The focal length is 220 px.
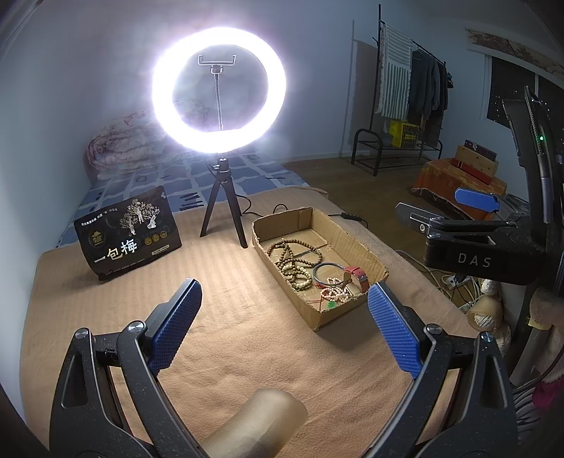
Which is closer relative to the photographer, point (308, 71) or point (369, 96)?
point (308, 71)

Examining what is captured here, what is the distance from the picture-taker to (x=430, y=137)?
2.020 meters

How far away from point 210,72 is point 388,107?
193.7cm

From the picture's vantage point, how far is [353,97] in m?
1.915

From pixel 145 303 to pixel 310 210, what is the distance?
0.428m

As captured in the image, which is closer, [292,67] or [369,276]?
[369,276]

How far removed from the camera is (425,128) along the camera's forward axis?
1959 millimetres

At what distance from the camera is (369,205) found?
1.408 metres

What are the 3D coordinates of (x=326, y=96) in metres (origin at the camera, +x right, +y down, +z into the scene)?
(0.424, -1.209, 1.805)

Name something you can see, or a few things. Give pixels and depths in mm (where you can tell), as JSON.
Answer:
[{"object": "black tripod", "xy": [233, 206], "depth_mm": 482}, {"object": "open cardboard box", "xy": [356, 243], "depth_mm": 434}, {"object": "red watch strap", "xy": [357, 275], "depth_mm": 347}, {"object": "black snack bag", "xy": [129, 234], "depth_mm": 389}, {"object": "dark bangle", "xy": [330, 273]}]

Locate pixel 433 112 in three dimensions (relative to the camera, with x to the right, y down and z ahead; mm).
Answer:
(1683, -1226, 1756)

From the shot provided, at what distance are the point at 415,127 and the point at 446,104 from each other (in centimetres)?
56.0

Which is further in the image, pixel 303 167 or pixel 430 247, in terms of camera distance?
pixel 303 167

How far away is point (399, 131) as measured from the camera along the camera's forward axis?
1.855 m

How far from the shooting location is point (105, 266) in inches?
13.88

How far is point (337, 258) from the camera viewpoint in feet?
1.544

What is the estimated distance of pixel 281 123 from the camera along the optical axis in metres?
1.798

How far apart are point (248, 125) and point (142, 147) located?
2.826 ft
